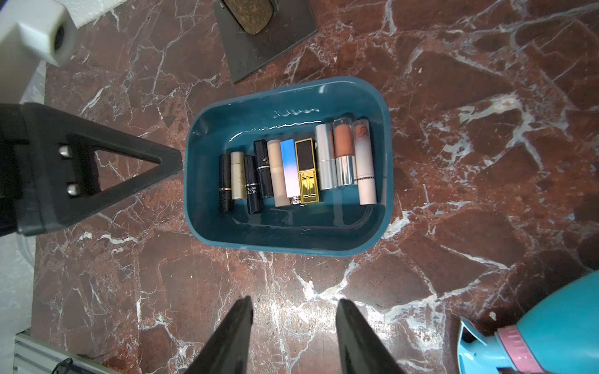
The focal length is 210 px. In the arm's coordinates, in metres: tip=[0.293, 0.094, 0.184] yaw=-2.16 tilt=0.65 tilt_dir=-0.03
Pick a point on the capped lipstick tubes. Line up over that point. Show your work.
Capped lipstick tubes: pixel (290, 168)
Where the gripper would land: (338, 254)
Offset right in the image ≈ -0.068 m
Offset up in the image ≈ 0.087 m
Image right, in the arm's axes = (cos(yaw), sin(yaw)) = (cos(-2.16), sin(-2.16)) = (-0.556, -0.831)
Image up, in the arm's axes = (-sin(yaw), cos(yaw)) = (0.831, -0.556)
Move = offset right × image right + offset up × image up = -0.068 × (-0.556, -0.831) + 0.087 × (0.831, -0.556) = (0.110, 0.008) m
New position = tip + move = (0.293, 0.094) + (0.110, 0.008) = (0.403, 0.102) m
Length of the move = √(0.110² + 0.008²) = 0.110 m
Lined up already (within 0.02 m)? 0.110 ≥ 0.02, so no
